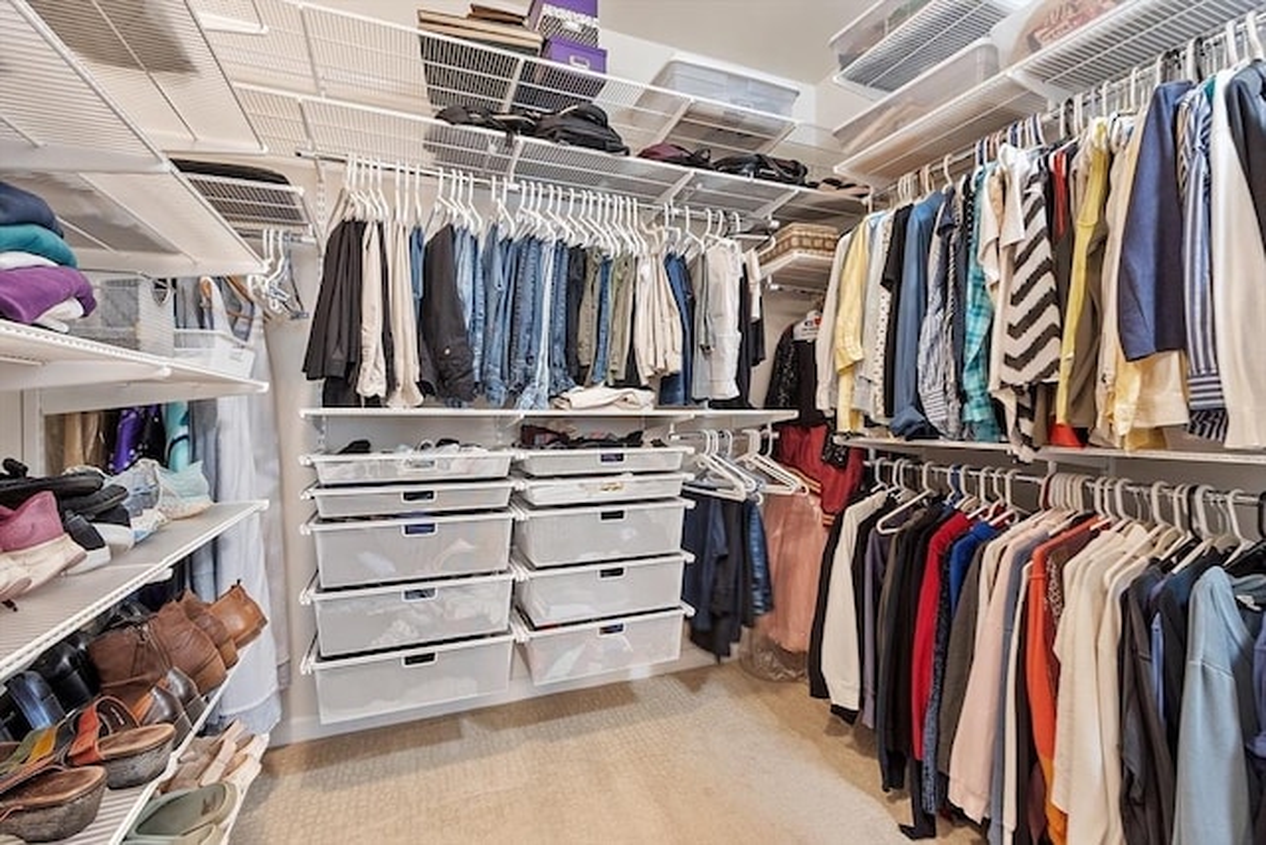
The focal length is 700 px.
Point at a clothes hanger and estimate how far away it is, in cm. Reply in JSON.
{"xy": [1197, 527], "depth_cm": 143.7}
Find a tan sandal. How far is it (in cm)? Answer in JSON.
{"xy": [119, 743], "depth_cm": 104.8}
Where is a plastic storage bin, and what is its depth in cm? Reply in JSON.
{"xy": [410, 466], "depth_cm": 179.0}
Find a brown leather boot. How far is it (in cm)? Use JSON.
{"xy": [188, 648], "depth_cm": 129.4}
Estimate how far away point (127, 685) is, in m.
1.200
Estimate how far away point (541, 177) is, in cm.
217.0
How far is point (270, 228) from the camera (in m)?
1.949
